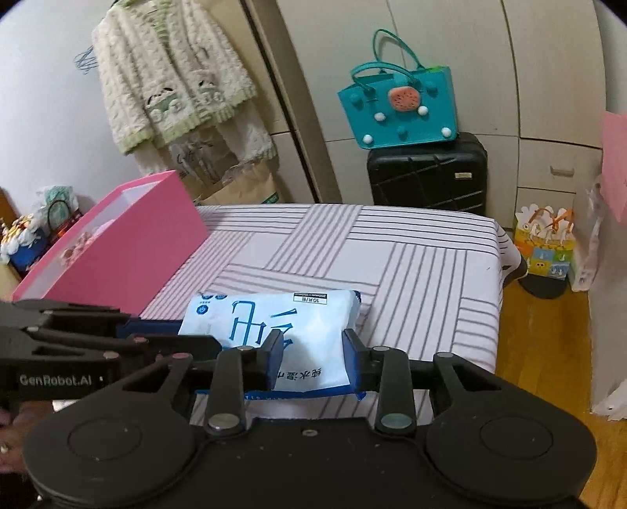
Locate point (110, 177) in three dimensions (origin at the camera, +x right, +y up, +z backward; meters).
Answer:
(-1.016, 0.476, -1.182)

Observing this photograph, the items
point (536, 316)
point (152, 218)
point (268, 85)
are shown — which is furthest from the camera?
point (268, 85)

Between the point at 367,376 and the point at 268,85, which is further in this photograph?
the point at 268,85

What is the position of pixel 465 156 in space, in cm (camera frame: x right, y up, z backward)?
(40.0, 29.4, -62.9)

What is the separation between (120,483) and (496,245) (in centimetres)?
29.7

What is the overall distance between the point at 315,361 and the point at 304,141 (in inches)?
46.02

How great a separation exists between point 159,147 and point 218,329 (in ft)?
3.09

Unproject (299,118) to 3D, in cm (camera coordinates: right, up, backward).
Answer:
(-4.3, 63.3, -109.3)

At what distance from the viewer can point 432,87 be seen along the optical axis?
0.57m

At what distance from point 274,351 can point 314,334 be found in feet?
0.15

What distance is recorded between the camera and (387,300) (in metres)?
0.23

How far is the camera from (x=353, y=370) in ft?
0.39

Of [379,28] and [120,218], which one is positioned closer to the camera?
[120,218]

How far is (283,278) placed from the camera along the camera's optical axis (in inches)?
11.13

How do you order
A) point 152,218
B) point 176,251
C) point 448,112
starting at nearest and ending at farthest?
point 152,218 < point 176,251 < point 448,112

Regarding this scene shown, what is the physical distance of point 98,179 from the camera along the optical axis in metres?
1.13

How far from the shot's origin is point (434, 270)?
233mm

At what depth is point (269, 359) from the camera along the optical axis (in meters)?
0.12

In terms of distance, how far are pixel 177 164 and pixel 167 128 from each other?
0.57 meters

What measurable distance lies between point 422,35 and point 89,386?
3.167 feet

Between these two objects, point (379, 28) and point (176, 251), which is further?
point (379, 28)

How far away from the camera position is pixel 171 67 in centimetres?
72.7

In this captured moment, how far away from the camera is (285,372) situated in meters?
0.15
